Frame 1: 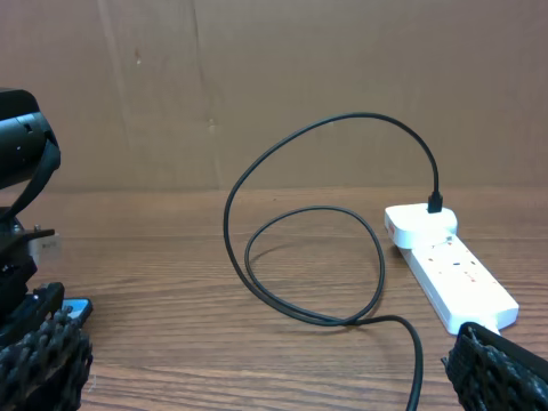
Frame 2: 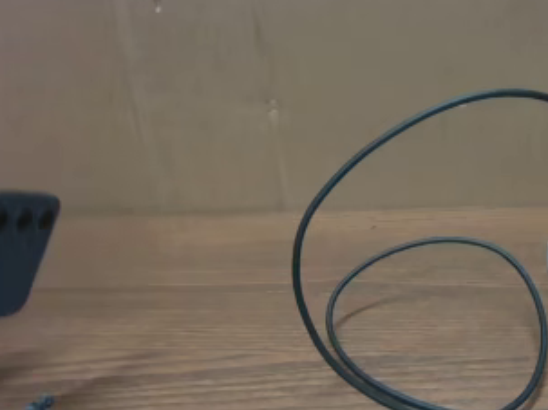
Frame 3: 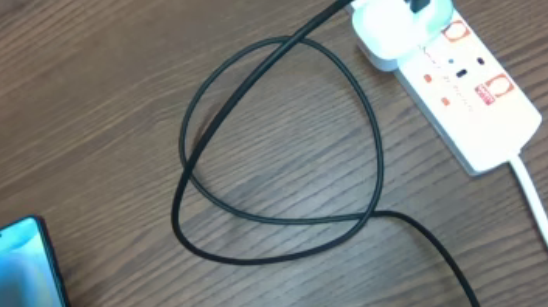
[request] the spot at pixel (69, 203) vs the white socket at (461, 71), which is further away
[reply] The spot at pixel (69, 203)
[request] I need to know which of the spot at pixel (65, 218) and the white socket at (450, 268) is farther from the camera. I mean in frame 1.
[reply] The spot at pixel (65, 218)
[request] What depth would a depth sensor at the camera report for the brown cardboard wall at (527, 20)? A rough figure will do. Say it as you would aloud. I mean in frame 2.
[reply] Twenty inches
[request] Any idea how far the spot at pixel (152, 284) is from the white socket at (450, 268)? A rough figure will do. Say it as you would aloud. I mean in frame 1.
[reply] Thirteen inches
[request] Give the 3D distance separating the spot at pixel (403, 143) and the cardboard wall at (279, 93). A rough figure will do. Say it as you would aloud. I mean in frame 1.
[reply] Eight inches
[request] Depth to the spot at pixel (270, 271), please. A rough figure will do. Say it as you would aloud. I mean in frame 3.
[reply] Sixteen inches
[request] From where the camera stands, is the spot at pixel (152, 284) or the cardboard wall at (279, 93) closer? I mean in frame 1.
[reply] The spot at pixel (152, 284)
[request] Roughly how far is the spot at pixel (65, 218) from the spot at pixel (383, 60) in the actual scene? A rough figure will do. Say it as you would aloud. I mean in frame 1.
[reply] Twenty-one inches
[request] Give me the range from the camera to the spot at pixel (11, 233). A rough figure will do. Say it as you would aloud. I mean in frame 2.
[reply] Thirteen inches
